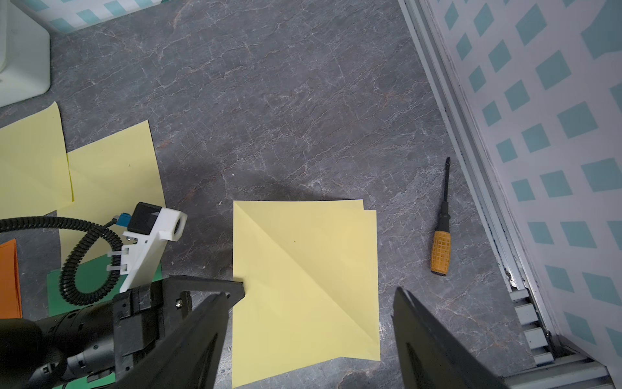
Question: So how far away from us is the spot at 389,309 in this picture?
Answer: About 12.2 inches.

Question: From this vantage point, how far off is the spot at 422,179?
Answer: Roughly 13.3 inches.

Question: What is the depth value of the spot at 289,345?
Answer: Estimated at 9.1 inches.

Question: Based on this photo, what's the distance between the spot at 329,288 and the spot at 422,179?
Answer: My estimate is 8.5 inches.

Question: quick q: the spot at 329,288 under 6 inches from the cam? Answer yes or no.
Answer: no

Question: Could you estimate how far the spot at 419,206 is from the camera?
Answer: The depth is 13.0 inches.

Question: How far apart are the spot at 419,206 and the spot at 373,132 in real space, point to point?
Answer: Around 5.1 inches, point to point.

